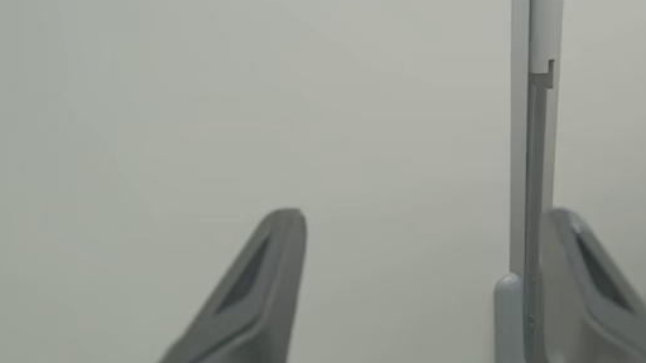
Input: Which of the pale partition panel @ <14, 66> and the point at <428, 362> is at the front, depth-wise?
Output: The pale partition panel @ <14, 66>
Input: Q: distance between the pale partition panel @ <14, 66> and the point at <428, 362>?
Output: Approx. 523 millimeters
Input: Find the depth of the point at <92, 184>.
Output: Approx. 538 millimeters
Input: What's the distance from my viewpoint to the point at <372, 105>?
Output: Approx. 617 millimeters
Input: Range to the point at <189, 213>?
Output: Approx. 574 millimeters
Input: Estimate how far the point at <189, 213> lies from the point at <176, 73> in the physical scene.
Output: Approx. 122 millimeters
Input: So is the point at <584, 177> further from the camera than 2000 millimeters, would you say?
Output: No
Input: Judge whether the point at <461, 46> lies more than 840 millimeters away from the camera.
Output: No
